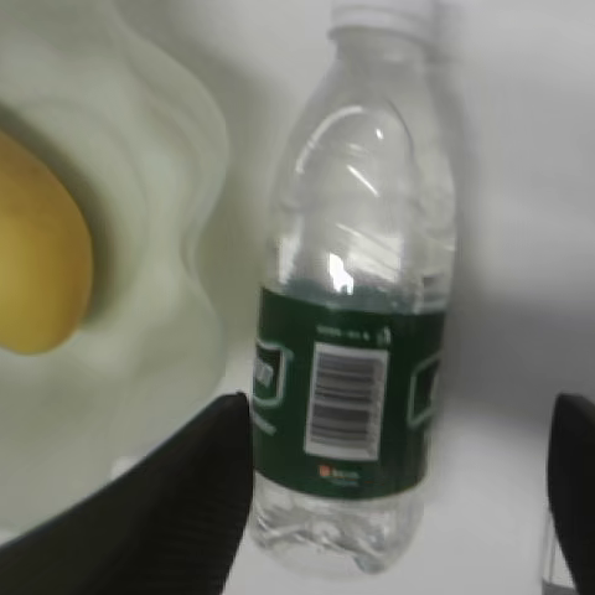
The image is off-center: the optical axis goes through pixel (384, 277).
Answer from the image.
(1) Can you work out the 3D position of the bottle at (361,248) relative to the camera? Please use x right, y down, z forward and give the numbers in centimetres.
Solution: -0.7, -0.8, 18.0
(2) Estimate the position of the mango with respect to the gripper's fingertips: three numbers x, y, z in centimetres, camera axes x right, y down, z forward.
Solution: -12.3, -5.0, 9.5
